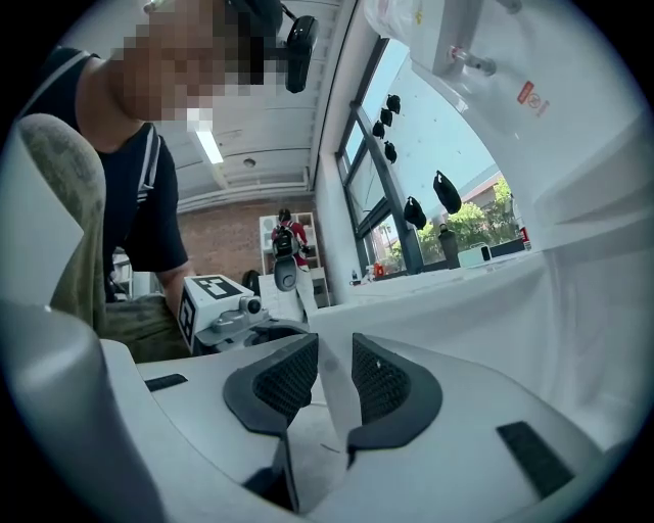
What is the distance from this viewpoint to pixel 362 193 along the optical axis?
1771mm

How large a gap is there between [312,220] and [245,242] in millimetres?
1410

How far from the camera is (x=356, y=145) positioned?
1.765 m

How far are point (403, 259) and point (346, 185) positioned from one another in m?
1.448

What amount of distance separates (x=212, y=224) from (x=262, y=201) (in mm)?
1189

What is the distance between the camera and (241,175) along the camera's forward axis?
8.668 ft

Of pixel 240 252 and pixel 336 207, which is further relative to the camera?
pixel 240 252

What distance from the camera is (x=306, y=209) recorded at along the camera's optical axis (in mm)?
3221

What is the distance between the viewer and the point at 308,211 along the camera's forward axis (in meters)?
3.221

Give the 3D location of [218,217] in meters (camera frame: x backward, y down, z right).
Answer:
(-2.790, -0.943, -2.496)

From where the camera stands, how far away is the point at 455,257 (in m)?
0.654

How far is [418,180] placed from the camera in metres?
0.970

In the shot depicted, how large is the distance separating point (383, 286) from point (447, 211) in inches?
25.01

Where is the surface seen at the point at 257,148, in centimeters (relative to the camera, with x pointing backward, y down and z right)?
(-216.0, -194.2, -134.3)

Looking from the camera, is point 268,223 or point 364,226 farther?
point 268,223

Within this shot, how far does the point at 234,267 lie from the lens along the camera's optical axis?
8.877 ft

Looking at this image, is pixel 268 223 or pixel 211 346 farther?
pixel 268 223

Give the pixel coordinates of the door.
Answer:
(336,405)
